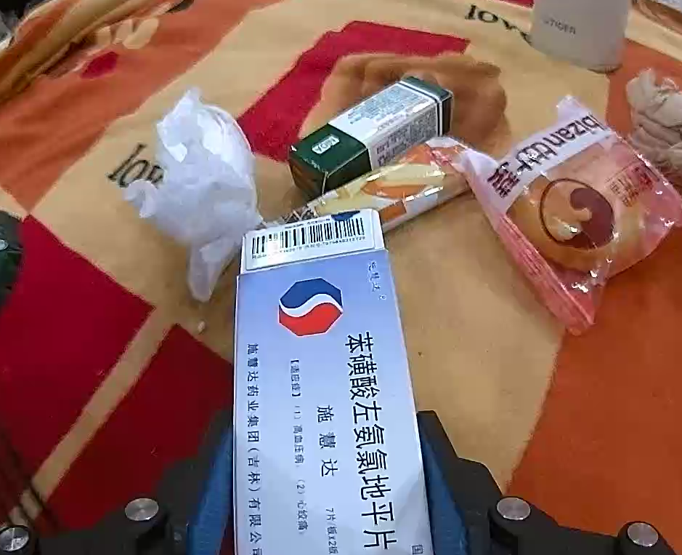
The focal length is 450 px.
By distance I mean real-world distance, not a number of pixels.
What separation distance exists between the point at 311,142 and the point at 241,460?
0.12m

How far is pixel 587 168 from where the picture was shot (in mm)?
134

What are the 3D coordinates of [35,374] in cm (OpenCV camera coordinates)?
(-11.9, 3.6, 14.3)

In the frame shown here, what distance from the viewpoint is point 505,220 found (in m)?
0.14

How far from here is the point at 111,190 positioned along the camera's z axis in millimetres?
202

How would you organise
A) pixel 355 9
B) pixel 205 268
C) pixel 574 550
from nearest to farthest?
pixel 574 550 < pixel 205 268 < pixel 355 9

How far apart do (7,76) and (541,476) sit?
49.2cm

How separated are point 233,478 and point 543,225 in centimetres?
11.6

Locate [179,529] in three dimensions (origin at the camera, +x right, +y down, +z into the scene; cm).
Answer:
(-2.9, 4.6, 6.9)

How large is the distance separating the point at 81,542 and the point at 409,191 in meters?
0.15

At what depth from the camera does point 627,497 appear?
0.10 meters

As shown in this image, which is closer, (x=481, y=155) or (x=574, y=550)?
(x=574, y=550)

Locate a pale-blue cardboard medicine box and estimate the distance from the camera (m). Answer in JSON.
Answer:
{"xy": [333, 440], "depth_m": 0.100}

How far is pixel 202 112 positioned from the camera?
16.5 centimetres

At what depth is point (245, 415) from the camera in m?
0.11

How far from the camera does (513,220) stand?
0.14 m

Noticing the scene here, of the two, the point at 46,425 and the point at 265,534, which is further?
the point at 46,425

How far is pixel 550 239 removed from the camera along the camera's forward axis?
0.13 metres
